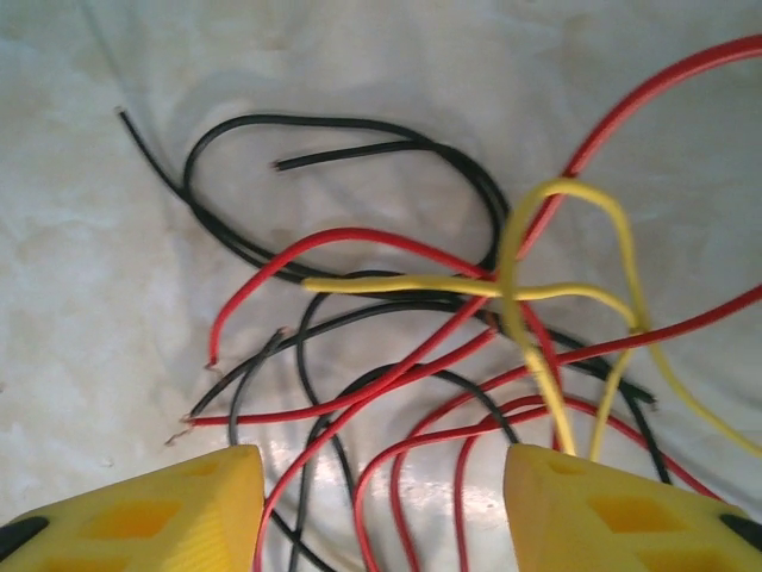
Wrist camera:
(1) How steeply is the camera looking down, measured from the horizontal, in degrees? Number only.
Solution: 80
